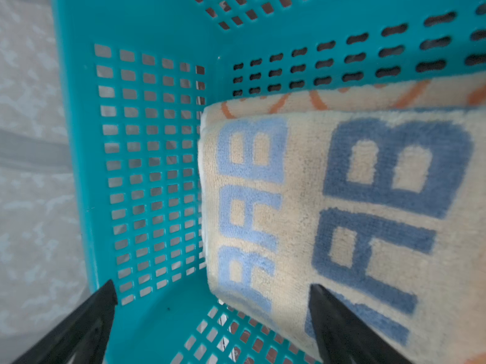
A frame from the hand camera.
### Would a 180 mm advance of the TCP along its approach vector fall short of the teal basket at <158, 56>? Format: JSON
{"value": false}

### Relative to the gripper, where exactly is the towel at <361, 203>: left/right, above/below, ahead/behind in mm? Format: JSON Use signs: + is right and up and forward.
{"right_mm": 66, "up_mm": 38, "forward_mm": 14}

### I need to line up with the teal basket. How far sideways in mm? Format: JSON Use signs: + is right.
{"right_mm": -35}

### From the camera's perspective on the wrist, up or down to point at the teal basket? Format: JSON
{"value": "up"}

